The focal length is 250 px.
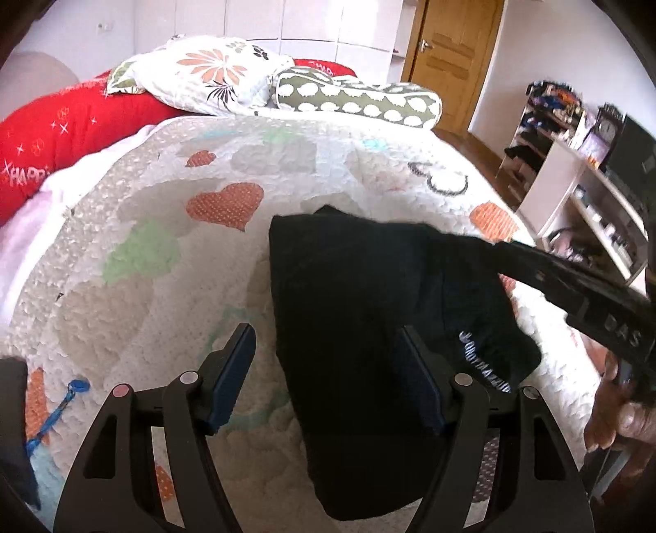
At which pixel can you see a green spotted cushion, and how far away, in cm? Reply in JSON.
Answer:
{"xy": [357, 99], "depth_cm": 47.4}

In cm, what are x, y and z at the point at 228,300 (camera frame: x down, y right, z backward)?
(2.5, -7.4, -18.5)

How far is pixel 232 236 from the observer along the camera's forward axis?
230 mm

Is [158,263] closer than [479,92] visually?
Yes

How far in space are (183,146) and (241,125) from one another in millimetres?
123

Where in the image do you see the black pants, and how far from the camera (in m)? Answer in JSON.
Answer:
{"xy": [361, 328], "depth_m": 0.132}

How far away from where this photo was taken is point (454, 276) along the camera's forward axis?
0.168 m

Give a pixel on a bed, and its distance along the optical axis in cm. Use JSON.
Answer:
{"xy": [135, 287], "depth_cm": 17.8}

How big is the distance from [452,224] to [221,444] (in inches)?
12.23

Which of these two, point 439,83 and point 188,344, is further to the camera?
point 439,83

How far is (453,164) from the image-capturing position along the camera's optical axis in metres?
0.404

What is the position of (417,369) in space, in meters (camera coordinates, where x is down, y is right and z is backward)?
(0.037, 0.034, -0.083)

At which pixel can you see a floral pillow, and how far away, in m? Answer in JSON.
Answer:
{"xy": [205, 74], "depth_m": 0.390}

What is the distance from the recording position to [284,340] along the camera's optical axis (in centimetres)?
12.8

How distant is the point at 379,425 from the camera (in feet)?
0.329

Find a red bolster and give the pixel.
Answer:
[62, 127]

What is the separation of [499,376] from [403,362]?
3.73 inches

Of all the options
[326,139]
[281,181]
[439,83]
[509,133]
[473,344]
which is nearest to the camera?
[473,344]

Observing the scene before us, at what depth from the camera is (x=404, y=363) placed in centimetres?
9.7

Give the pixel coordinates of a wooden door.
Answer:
(455, 53)

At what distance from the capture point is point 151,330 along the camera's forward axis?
15.7 centimetres

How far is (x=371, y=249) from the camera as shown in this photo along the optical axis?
166 mm

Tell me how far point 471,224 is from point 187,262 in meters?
0.321
